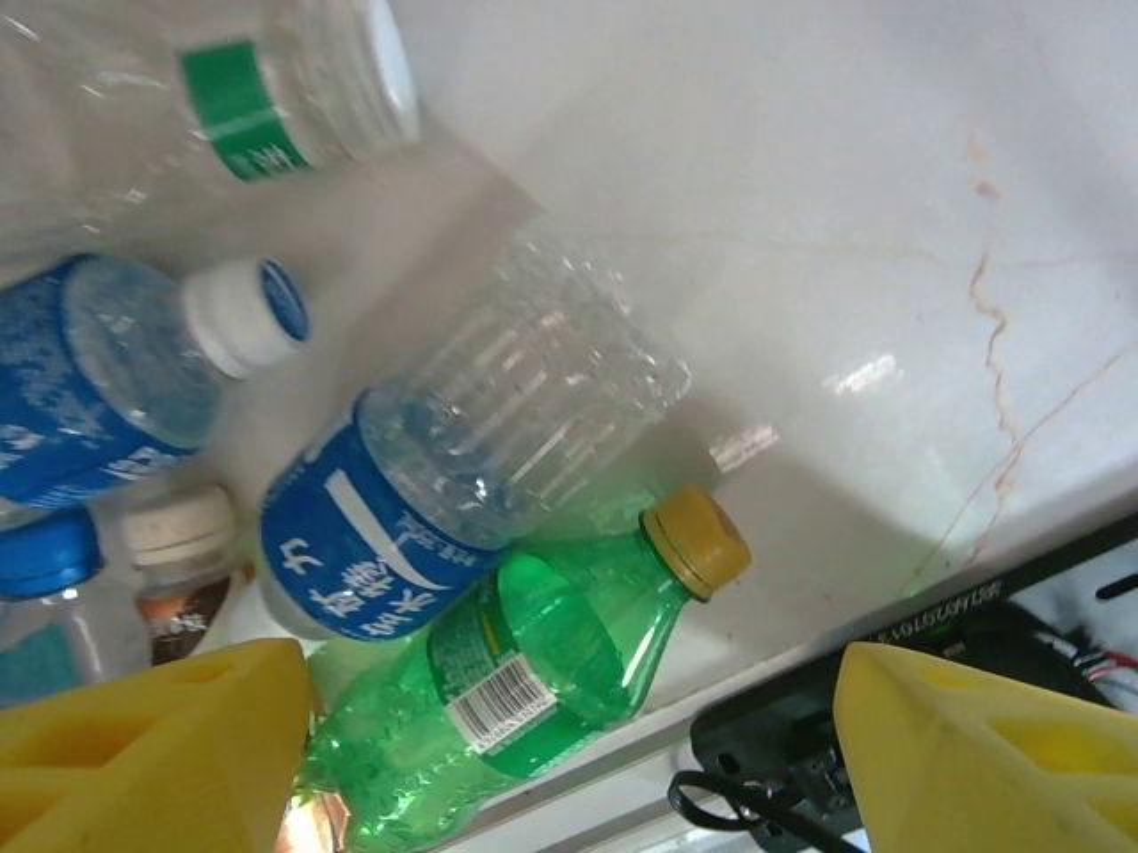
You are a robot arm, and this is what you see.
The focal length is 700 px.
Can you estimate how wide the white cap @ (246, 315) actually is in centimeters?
3cm
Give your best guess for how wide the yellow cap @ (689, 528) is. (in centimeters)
3cm
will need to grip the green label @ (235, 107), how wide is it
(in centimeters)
2cm
